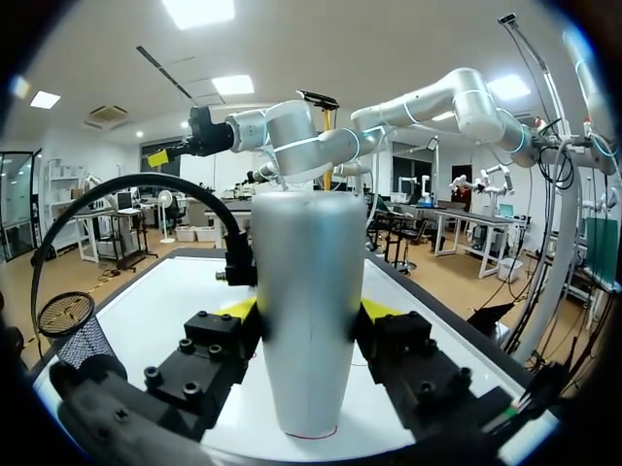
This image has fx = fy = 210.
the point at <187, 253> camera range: 54.7 cm.
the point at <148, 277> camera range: 35.8 cm.
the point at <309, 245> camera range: 7.6 cm.
